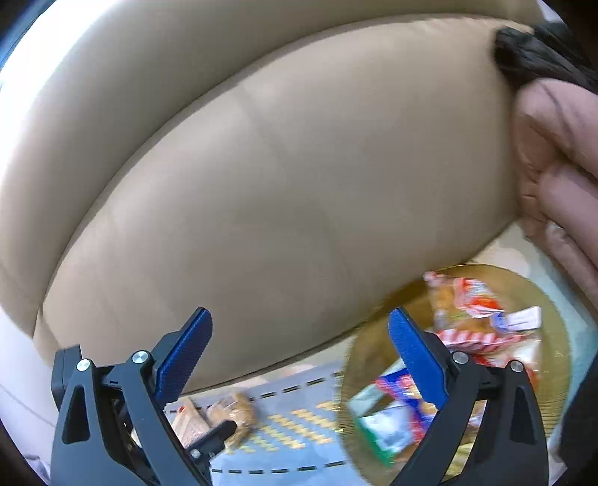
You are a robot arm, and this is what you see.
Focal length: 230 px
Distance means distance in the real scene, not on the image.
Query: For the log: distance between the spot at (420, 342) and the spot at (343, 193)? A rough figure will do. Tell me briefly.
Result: Just about 134 millimetres.
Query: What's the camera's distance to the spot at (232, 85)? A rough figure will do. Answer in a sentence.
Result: The camera is 158 millimetres from the spot at (232, 85).
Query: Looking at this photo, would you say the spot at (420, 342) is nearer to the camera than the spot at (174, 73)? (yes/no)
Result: yes
